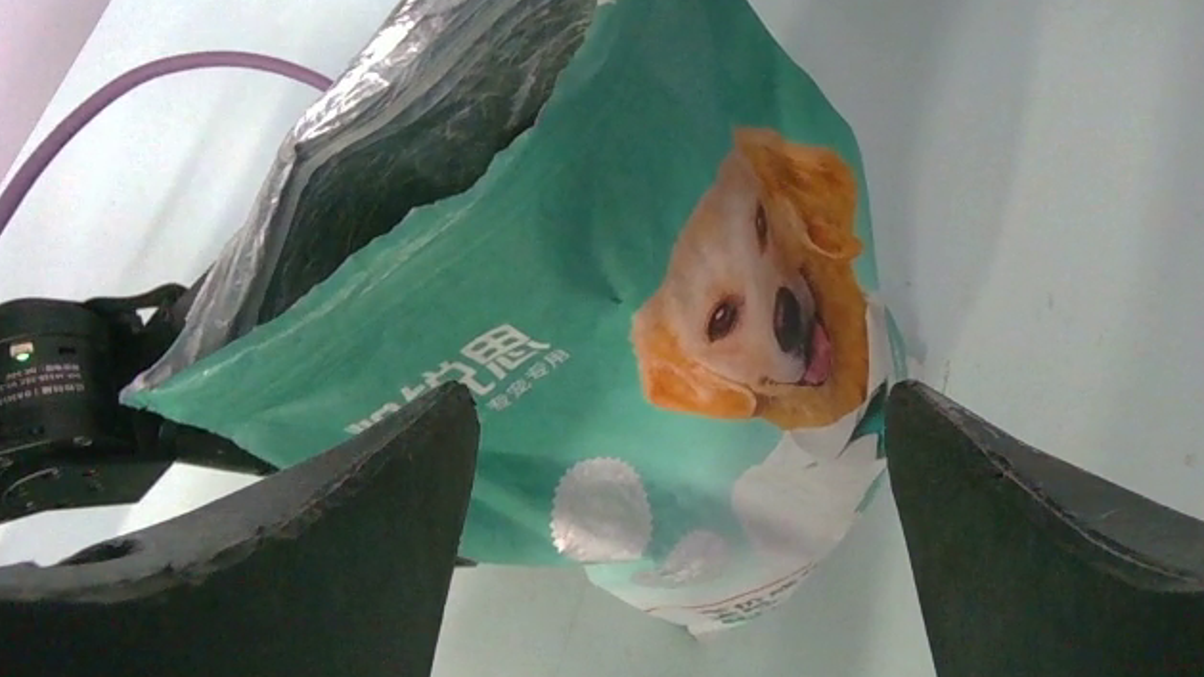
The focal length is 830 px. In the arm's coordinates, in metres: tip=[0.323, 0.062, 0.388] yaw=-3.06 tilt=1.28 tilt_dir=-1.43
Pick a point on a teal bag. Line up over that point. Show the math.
Teal bag: at (624, 278)
Where the gripper would land: (799, 530)
Error right in the image ≈ -0.027 m
Error up in the image ≈ 0.049 m
Image right, in the arm's axes = (cos(yaw), sin(yaw)) = (cos(-3.06), sin(-3.06)) = (-0.997, -0.082)
Image up, in the arm's axes = (-sin(yaw), cos(yaw)) = (0.082, -0.997)
Move = error right × image right + error up × image up = -0.027 × (-0.997, -0.082) + 0.049 × (0.082, -0.997) = (0.031, -0.047) m
New position = tip + move = (0.323, 0.062) + (0.031, -0.047) = (0.354, 0.015) m
Distance to move = √(0.031² + (-0.047)²) = 0.056 m
Already lined up (within 0.02 m)? 0.056 ≥ 0.02, so no
